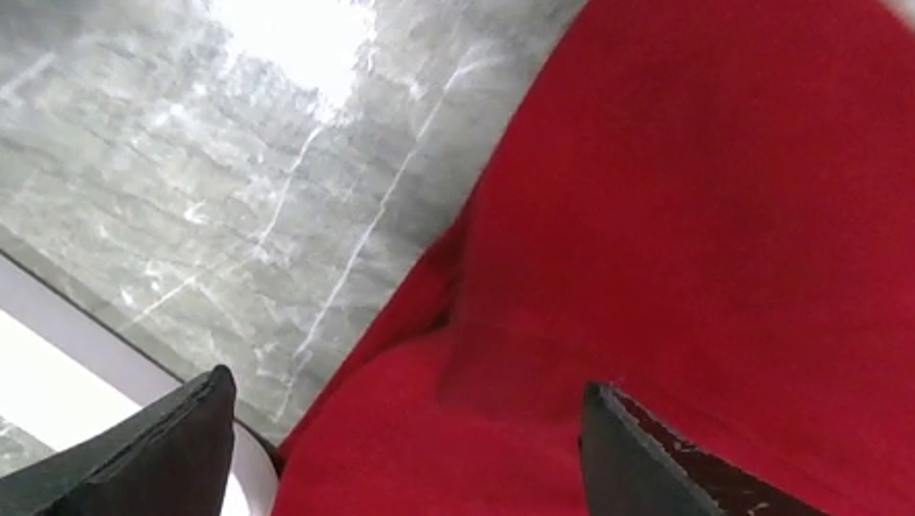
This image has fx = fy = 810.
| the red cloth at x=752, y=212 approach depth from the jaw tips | 5.7 centimeters |
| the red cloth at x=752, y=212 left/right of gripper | right |
